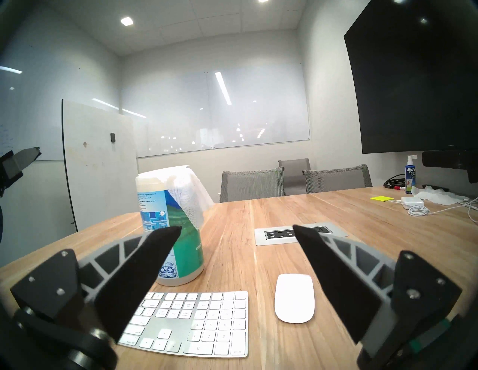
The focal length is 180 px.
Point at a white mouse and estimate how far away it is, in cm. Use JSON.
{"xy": [294, 305], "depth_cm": 23.5}
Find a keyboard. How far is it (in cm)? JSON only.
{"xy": [180, 324], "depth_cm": 22.2}
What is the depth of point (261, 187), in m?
1.183
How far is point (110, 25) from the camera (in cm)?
191.8
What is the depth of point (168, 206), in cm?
30.8
